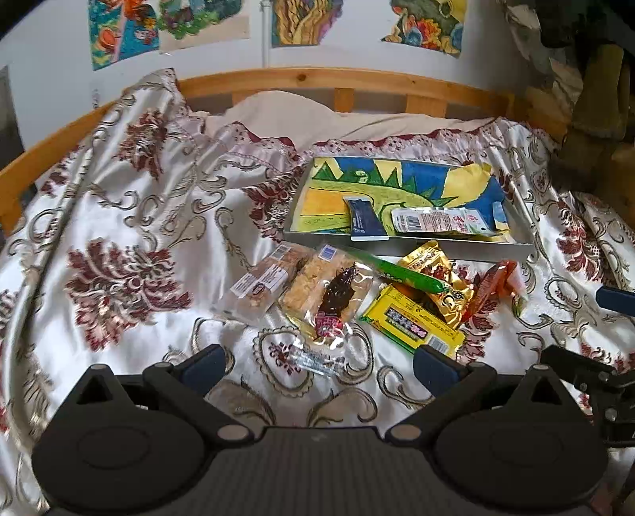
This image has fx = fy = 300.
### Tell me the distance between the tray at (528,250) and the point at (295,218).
Approximately 34.4 centimetres.

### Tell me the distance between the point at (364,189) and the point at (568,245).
Approximately 38.1 centimetres.

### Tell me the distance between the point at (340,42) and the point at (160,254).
Approximately 67.5 centimetres.

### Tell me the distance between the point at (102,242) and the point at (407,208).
Approximately 43.4 centimetres.

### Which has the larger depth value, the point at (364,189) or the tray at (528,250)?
Looks like the point at (364,189).

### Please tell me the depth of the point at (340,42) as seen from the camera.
Maybe 58.4 centimetres.

